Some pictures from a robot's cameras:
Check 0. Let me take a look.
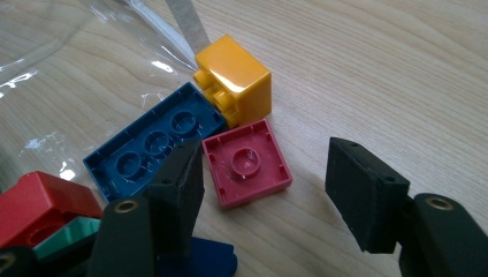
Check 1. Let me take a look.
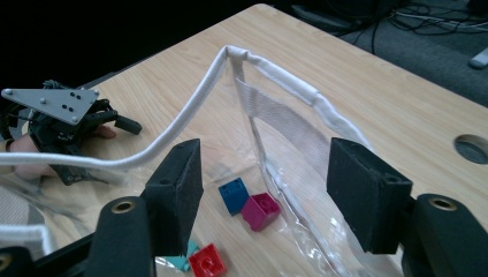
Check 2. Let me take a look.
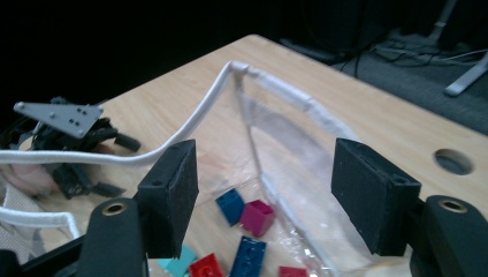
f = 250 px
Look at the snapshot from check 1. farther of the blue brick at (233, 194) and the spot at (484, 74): the spot at (484, 74)
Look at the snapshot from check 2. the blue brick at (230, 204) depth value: 32 cm
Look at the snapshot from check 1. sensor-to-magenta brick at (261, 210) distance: 29 cm
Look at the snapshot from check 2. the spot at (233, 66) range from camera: 20 cm
